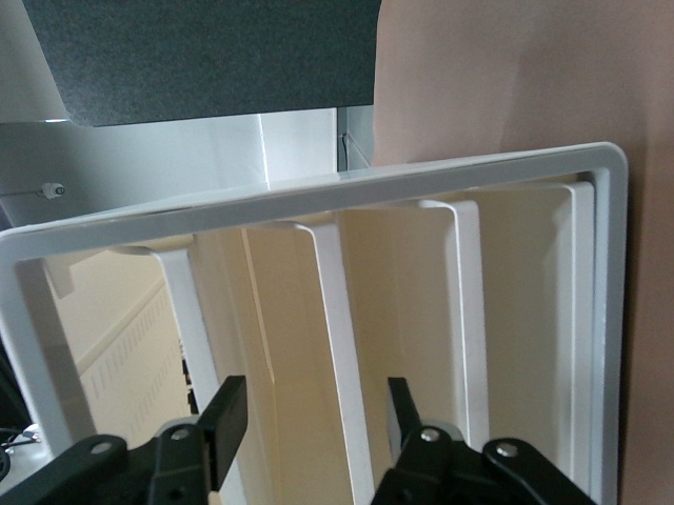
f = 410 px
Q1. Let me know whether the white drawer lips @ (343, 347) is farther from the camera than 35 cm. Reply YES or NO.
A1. NO

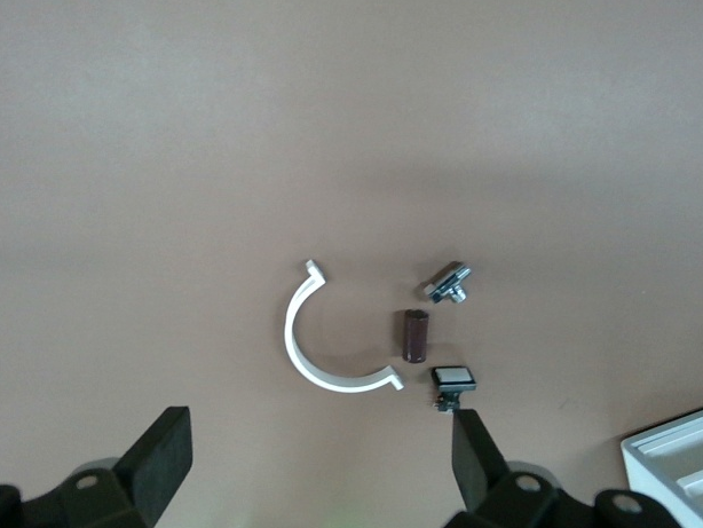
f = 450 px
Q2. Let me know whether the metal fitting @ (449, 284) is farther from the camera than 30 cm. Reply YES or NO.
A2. YES

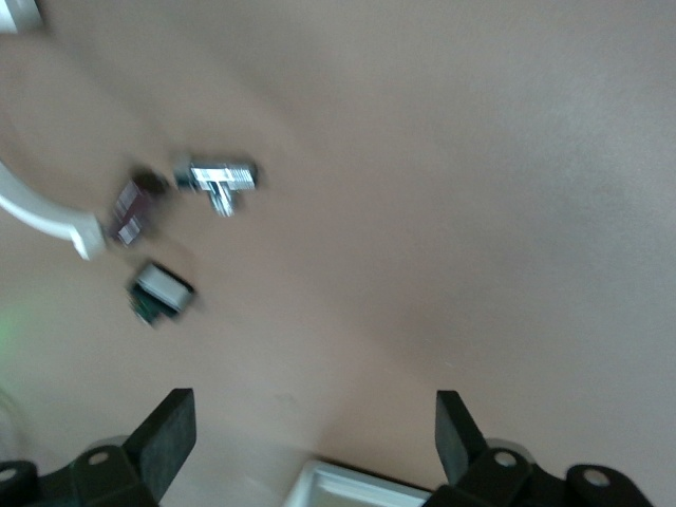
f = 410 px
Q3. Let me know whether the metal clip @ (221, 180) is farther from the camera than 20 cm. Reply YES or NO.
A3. YES

